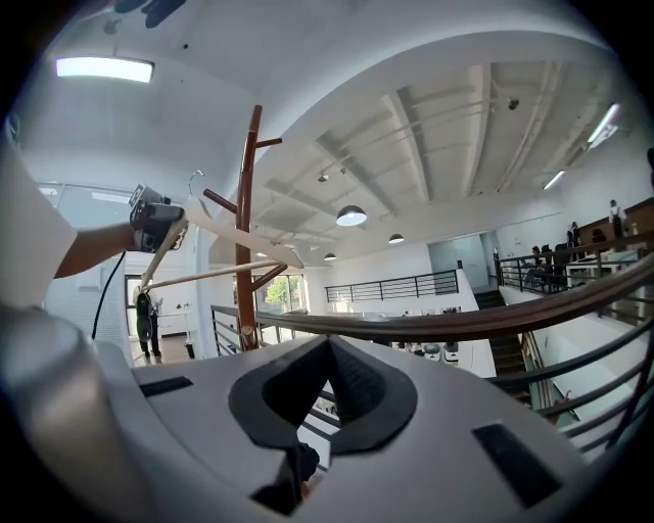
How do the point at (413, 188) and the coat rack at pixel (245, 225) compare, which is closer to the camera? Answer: coat rack at pixel (245, 225)
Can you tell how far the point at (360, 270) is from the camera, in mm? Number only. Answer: 6979
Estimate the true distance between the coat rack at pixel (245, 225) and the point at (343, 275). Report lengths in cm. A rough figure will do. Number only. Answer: 725
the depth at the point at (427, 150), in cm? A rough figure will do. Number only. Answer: 282
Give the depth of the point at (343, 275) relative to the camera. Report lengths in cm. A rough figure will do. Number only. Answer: 746
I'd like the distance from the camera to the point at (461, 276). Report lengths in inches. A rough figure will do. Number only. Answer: 154
